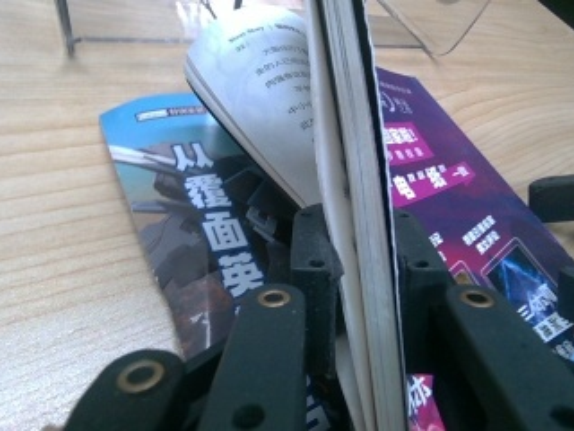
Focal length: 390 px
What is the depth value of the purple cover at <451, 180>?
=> 7.5 inches.
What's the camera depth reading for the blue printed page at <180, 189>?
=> 5.7 inches.
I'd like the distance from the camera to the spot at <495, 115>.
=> 10.2 inches.
